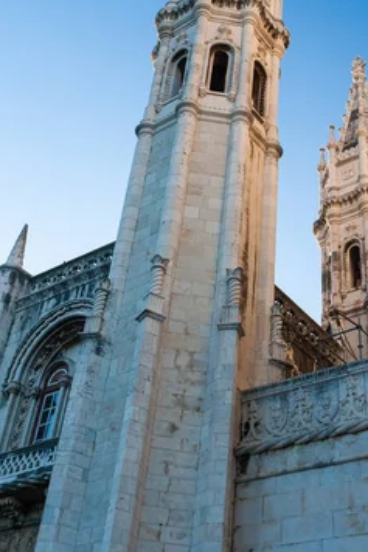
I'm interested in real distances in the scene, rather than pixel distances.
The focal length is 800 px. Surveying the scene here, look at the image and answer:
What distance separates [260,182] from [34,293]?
21.5 feet

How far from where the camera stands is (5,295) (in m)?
21.0

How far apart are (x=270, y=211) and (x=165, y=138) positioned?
303 cm

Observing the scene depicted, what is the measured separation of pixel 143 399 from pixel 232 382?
1.55 meters

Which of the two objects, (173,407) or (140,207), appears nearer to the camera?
(173,407)

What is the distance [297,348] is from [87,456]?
6.86 meters

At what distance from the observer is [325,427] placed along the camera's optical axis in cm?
1310

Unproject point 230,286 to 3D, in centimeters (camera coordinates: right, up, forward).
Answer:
(88, -19, 1521)

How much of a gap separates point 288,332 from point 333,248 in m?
10.4

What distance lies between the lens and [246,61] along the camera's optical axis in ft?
63.4

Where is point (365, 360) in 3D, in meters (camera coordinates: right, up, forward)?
(2.96, -1.37, 13.15)

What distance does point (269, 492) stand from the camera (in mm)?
13281

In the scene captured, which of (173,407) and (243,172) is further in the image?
(243,172)

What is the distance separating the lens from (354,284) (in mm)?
27789

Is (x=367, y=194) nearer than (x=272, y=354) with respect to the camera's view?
No

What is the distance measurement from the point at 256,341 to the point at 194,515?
12.7ft

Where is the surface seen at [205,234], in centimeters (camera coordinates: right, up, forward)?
(44, 84, 1639)

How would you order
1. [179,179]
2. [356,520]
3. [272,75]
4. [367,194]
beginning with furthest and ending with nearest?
1. [367,194]
2. [272,75]
3. [179,179]
4. [356,520]

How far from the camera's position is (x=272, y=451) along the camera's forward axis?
13.6 m

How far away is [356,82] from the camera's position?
117 feet

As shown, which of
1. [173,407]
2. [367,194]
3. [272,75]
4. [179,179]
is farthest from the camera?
[367,194]

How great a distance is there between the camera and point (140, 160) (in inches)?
721

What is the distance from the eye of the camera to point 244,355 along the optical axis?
49.9 ft
